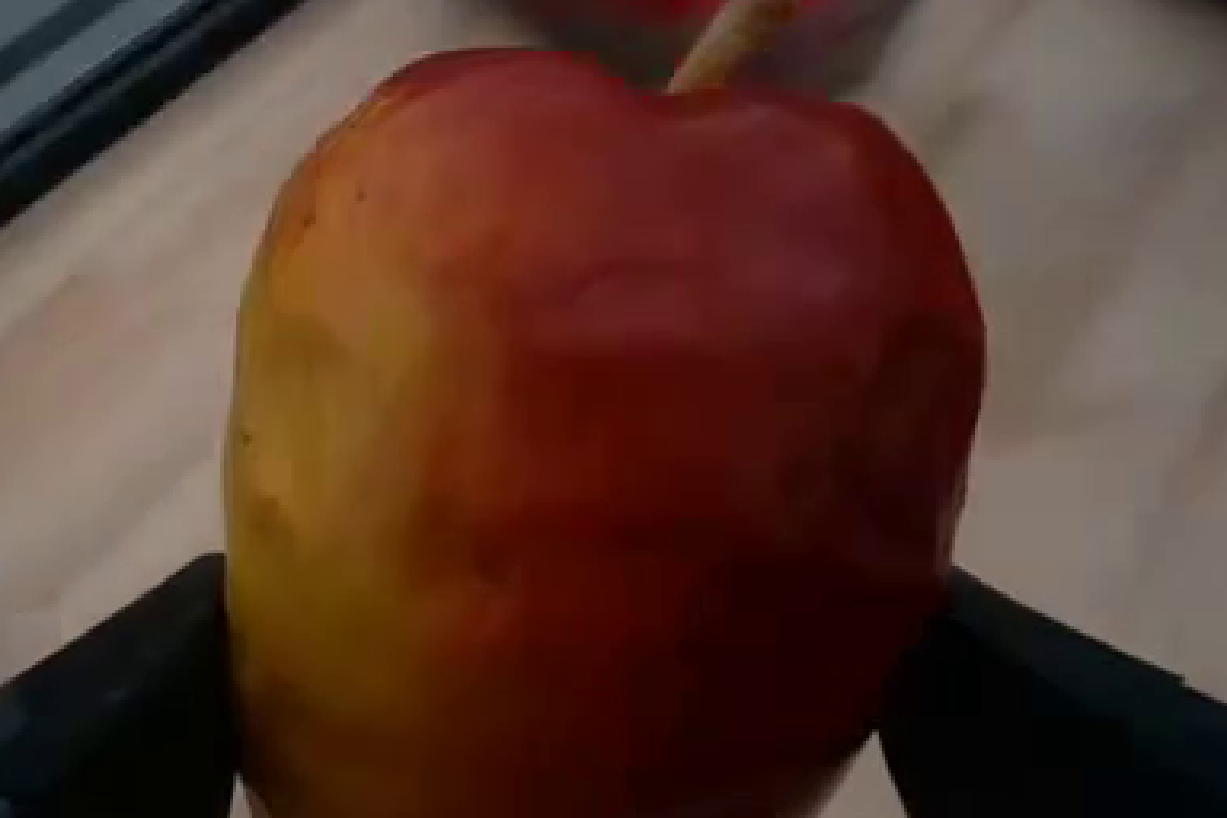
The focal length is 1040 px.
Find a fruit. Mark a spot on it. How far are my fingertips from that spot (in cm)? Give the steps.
Where the fingertips would meet: pixel (574, 612), depth ≈ 11.0 cm
Fruit: pixel (608, 340), depth ≈ 7.4 cm
Ahead = object depth - fingertip depth = 7.4 - 11.0 = -3.6 cm
Right of the fingertips ≈ -0.1 cm
Down from the fingertips ≈ -2.6 cm
Distance = √(ahead² + right² + down²) = √((-3.6)² + (-0.1)² + (-2.6)²) = 4.4 cm
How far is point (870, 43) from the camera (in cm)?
40.8
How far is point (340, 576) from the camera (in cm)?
7.9
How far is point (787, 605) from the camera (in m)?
0.079
